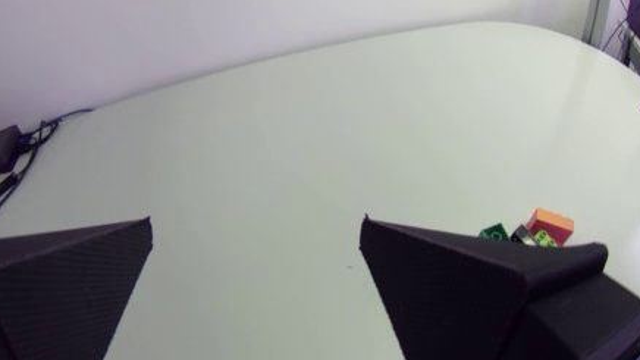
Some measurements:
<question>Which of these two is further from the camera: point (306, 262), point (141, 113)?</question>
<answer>point (141, 113)</answer>
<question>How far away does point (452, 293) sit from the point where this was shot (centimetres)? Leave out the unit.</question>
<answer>7.1</answer>
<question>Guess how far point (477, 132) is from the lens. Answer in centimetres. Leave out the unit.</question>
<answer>50.2</answer>
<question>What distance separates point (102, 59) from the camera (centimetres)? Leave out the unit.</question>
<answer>56.5</answer>
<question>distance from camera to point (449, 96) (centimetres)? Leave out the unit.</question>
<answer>57.0</answer>
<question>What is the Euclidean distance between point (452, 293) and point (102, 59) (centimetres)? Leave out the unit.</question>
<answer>74.9</answer>
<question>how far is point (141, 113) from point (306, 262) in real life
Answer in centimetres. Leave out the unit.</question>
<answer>46.7</answer>
